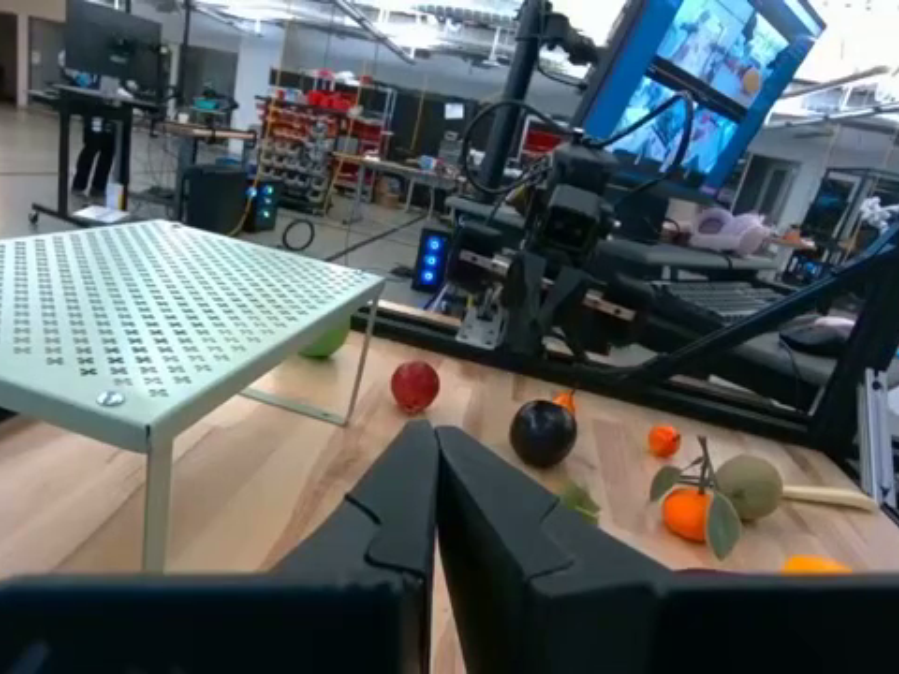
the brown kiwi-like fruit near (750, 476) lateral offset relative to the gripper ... right: 25.5 cm
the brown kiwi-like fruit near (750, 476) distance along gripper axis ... 27.6 cm
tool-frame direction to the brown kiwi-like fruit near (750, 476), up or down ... down
